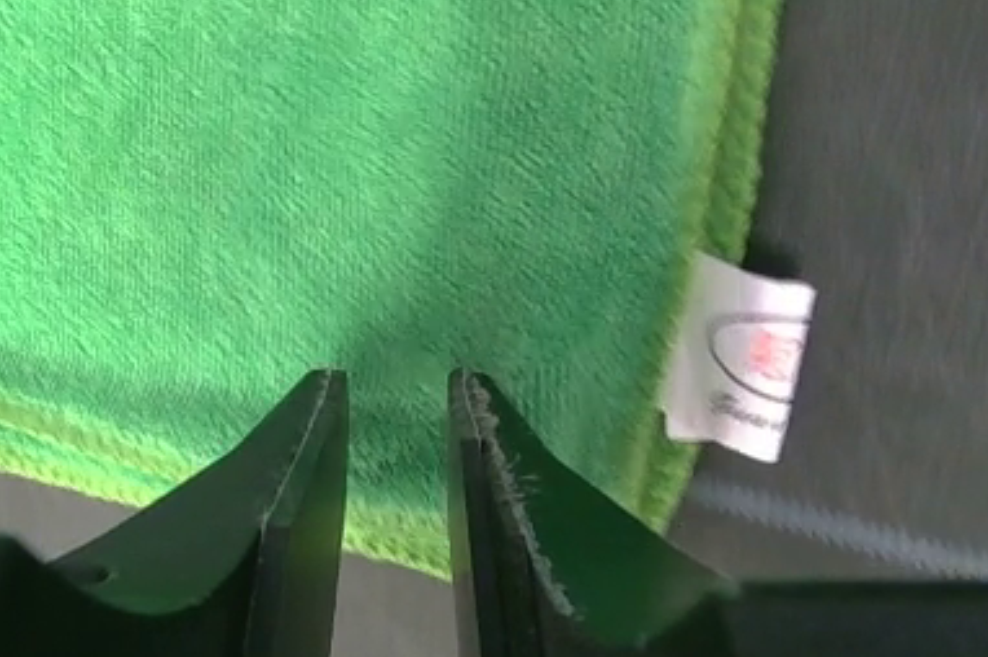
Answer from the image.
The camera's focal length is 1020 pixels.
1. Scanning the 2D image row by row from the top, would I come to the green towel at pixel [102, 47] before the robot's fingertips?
yes
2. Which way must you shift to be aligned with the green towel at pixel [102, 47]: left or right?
left
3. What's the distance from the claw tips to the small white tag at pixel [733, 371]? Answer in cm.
4.8
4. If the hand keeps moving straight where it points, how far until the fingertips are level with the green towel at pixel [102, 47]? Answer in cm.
4.4
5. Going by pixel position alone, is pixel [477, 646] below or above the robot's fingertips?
below
